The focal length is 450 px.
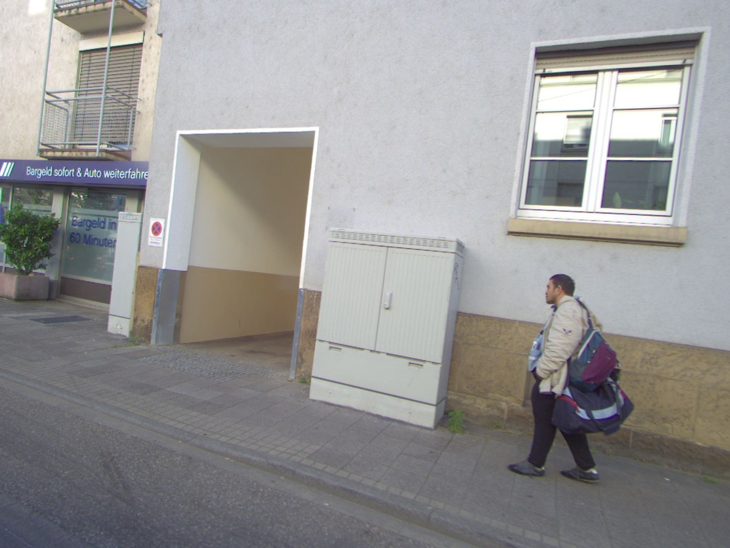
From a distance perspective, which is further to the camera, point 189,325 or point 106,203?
point 106,203

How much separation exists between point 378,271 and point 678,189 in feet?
9.67

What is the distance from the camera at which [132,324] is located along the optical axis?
22.2 feet

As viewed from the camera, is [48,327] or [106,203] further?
[106,203]

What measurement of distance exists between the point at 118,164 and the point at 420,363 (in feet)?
23.1

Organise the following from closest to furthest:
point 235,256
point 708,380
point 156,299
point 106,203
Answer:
1. point 708,380
2. point 156,299
3. point 235,256
4. point 106,203

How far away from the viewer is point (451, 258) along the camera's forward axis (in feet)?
14.7

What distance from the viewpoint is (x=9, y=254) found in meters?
8.80

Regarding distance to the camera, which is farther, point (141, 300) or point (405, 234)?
point (141, 300)

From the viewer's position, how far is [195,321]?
23.8 ft

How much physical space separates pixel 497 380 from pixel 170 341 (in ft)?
15.6

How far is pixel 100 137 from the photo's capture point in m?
8.34

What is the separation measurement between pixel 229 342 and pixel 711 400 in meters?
6.56

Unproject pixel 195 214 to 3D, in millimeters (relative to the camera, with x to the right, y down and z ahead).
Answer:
(-2705, -906, 7092)

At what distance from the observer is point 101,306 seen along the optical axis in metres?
9.04

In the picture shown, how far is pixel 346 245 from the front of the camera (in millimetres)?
4878

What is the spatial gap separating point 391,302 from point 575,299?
1.72 m

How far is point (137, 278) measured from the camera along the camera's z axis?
6.70m

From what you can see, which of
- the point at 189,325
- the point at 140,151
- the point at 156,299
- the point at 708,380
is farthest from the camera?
the point at 140,151

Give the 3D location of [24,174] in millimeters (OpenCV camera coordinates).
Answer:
(-7302, -2054, 9350)

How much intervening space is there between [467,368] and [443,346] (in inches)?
24.7

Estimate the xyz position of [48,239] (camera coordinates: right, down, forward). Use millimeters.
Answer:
(-6707, -714, 9226)

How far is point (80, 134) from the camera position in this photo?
9442 millimetres
